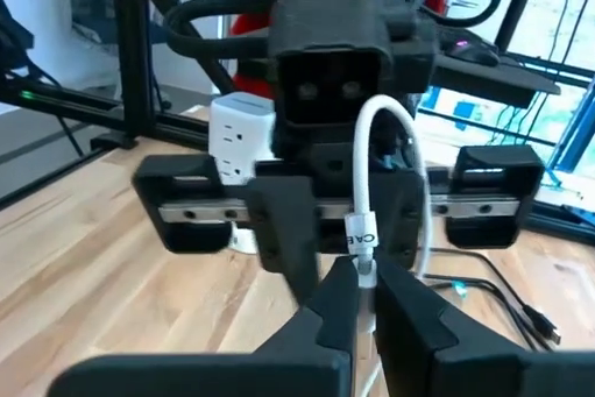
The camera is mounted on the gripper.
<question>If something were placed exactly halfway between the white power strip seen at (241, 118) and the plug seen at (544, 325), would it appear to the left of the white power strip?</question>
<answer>No.</answer>
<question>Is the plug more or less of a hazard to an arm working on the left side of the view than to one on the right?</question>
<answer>Less.</answer>
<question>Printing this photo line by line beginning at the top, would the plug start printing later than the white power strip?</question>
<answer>Yes.</answer>
